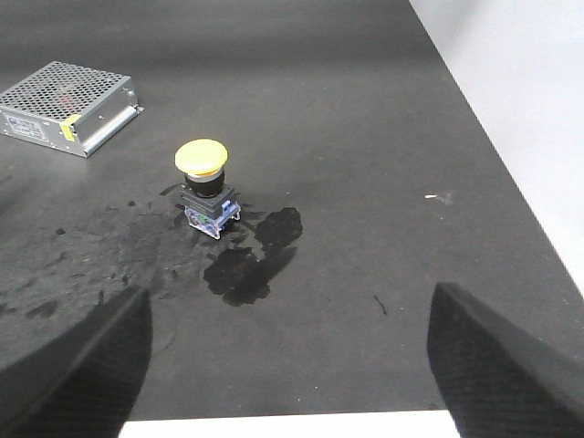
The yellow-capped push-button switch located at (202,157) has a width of 3.8 cm.
